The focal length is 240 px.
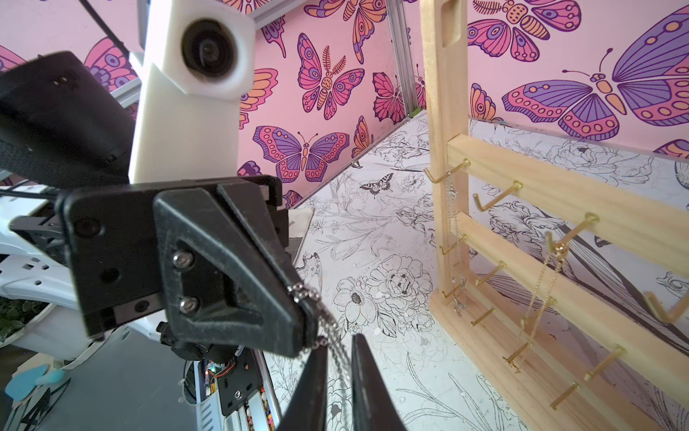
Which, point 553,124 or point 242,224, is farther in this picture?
point 553,124

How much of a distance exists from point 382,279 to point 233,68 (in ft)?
1.32

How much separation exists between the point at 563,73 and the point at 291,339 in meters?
0.67

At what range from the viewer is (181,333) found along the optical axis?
115 millimetres

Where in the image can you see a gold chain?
[540, 291]

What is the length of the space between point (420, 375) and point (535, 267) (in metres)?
0.22

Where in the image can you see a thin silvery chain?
[453,243]

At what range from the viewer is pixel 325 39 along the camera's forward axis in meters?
0.63

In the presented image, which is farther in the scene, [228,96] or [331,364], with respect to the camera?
[331,364]

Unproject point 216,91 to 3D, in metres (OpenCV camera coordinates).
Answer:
(-0.053, -0.048, 0.105)

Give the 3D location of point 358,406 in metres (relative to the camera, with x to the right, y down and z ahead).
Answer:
(0.006, 0.049, 0.066)

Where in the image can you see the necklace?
(331, 324)

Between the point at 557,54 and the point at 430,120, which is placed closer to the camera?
the point at 430,120

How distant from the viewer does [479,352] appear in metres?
0.32

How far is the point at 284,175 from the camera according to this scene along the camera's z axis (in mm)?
722

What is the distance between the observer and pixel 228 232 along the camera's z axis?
3.72 inches

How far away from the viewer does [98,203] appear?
0.09 meters

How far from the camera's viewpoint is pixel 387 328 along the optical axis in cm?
38.6

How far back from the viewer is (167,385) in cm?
46.3

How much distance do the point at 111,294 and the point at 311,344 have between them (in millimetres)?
95
